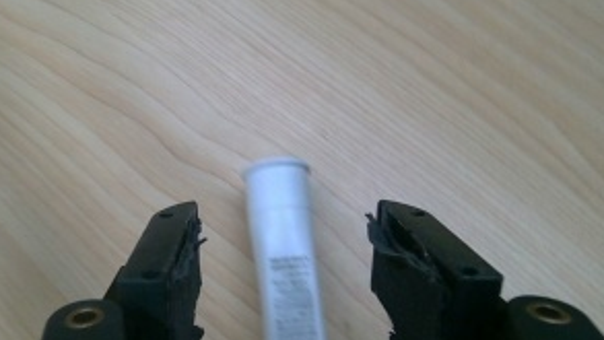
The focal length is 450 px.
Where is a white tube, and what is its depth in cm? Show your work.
Position in the image: (287, 287)
Edges: (260, 294), (318, 287)
Apparent size = √((318 - 260)² + (294 - 287)²) = 58 px
True size ≈ 1.9 cm
Depth = focal length × true size / apparent size = 450 × 1.9 / 58 = 14.7 cm
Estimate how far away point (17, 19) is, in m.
0.209
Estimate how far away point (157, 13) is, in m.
0.212
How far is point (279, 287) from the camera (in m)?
0.151
